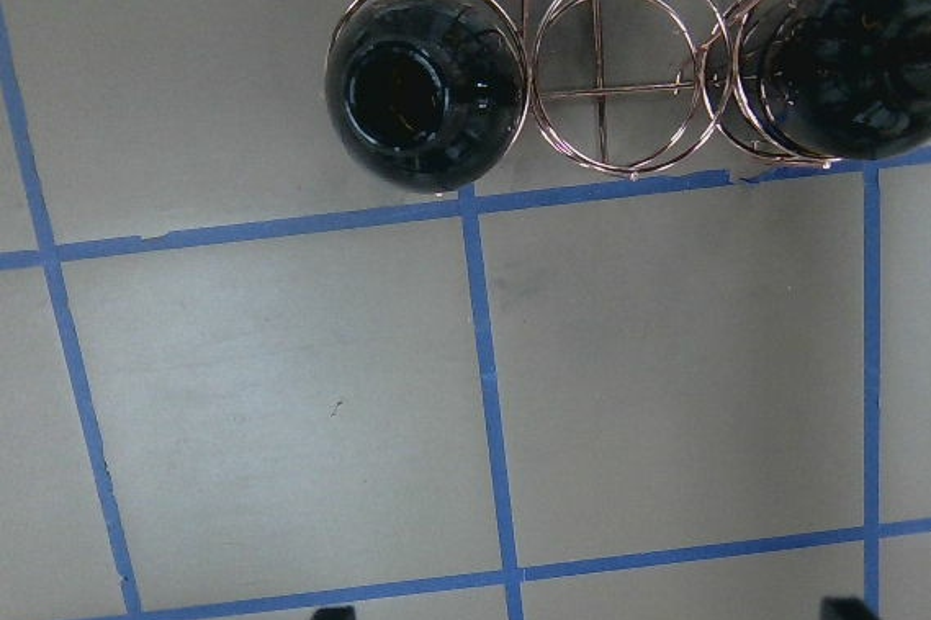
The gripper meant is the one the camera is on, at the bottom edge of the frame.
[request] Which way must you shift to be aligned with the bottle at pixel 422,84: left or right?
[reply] left
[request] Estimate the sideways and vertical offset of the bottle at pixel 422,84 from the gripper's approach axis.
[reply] left: 3.7 centimeters and up: 11.8 centimeters
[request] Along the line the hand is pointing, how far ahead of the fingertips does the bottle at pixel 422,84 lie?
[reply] roughly 3.3 centimeters
